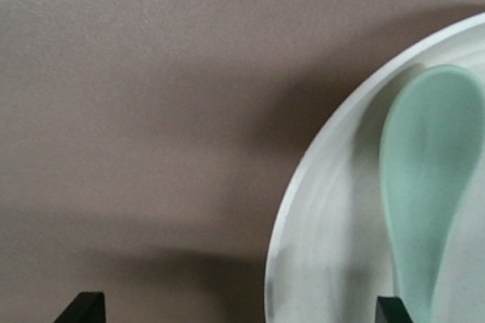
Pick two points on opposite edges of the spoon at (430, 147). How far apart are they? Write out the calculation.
Actual size ≈ 8.2 cm
Edges: (393, 278), (454, 65)
Size in pixels = √((454 − 393)² + (278 − 65)²) = 222 px
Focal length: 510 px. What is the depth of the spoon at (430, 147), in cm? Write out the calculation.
Depth = focal length × actual size ÷ size in pixels = 510 × 8.2 ÷ 222 = 18.8 cm
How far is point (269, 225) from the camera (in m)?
0.199
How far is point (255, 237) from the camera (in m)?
0.200
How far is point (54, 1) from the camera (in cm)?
17.8
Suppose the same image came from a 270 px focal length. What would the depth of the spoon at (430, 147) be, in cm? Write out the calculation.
Depth = focal length × actual size ÷ size in pixels = 270 × 8.2 ÷ 222 = 10.0 cm
